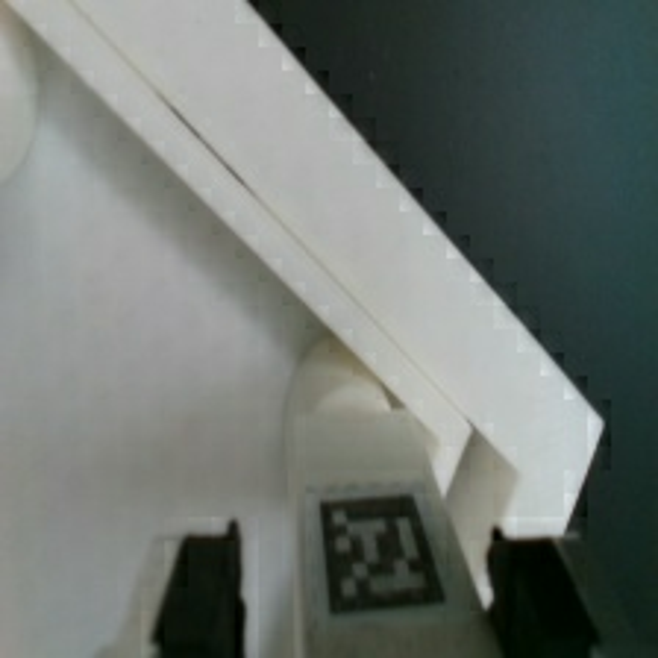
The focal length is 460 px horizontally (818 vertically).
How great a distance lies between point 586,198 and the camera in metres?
0.155

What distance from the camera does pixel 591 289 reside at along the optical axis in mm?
160

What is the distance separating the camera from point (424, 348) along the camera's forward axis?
0.123 m

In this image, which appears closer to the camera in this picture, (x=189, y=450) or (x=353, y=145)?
(x=353, y=145)

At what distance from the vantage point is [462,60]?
14.2 cm

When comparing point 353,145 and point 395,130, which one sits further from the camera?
point 395,130

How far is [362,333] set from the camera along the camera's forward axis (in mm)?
120

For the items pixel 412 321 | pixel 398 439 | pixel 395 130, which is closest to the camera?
pixel 398 439

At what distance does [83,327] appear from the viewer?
0.443ft

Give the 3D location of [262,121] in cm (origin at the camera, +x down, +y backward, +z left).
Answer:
(-2.6, -10.8, 1.6)

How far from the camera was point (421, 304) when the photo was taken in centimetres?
12.1

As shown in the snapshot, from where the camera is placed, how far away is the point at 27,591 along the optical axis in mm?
145

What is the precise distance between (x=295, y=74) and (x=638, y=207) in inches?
4.90

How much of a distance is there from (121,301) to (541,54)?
0.441ft

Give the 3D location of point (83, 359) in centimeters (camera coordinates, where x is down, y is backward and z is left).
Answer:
(0.6, -13.7, 7.3)

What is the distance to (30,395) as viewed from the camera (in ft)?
0.446

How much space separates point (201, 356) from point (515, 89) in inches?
4.26

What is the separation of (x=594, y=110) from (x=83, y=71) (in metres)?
0.148

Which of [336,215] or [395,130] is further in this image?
[395,130]

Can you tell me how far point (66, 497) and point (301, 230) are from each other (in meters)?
0.090

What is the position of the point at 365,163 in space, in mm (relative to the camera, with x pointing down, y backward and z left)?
(-22, -113, -8)

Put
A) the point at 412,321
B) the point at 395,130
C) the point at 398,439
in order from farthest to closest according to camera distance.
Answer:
the point at 395,130, the point at 412,321, the point at 398,439

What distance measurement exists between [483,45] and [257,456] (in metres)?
0.101
